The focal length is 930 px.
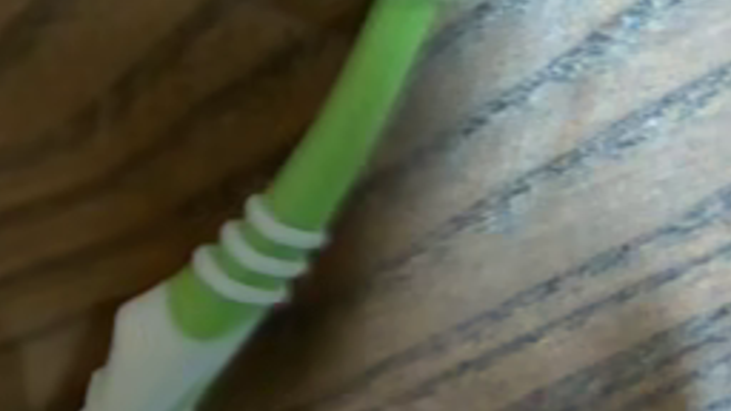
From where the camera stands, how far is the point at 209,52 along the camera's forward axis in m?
0.093

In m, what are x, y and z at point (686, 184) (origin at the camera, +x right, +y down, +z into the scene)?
(0.034, -0.002, 0.097)

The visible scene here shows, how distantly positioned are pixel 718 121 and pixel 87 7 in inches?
2.56

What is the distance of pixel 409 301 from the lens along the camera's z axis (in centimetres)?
10.0

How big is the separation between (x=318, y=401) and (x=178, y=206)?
1.03 inches

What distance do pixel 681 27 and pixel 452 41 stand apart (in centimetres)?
2.3

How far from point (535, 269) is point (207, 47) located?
4.1 centimetres

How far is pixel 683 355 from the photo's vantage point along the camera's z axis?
10.2cm

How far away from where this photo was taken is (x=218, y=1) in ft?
0.301

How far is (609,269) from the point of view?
99 millimetres

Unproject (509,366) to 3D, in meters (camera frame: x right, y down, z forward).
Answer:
(0.016, 0.018, 0.102)

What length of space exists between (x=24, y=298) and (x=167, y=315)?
1.8 cm

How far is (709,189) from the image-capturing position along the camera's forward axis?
97 mm

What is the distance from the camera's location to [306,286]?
0.099 metres

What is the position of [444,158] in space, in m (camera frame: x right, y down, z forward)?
(0.008, -0.005, 0.096)

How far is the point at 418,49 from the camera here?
8.5 centimetres

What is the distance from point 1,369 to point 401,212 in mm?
47

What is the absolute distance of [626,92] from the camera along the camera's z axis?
3.72 inches
